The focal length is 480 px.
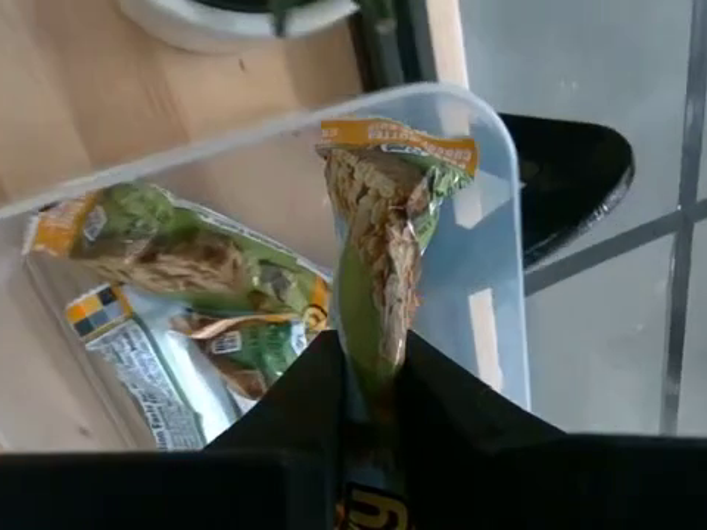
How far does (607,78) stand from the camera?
1.205 metres

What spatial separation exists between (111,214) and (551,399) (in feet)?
5.263

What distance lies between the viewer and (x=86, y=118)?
14.2cm

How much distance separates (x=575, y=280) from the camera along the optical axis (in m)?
1.388

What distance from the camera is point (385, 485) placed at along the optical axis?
84 millimetres

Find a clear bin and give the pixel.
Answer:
(503,192)

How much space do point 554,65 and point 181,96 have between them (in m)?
1.183

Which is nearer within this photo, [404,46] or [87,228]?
[87,228]

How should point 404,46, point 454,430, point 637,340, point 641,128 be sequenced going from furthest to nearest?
point 637,340
point 641,128
point 404,46
point 454,430

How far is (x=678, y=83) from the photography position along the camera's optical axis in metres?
1.294

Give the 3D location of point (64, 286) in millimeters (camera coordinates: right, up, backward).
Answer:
(-100, -7, -156)

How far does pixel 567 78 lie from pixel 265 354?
4.040 feet

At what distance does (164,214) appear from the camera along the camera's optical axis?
0.144 meters

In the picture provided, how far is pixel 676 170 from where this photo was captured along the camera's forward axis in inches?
55.00

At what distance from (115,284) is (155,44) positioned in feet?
0.249

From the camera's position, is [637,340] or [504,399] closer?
[504,399]

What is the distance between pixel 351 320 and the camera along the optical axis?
0.292ft

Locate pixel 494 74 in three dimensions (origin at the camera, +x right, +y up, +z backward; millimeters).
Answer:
(308, 422, -1082)
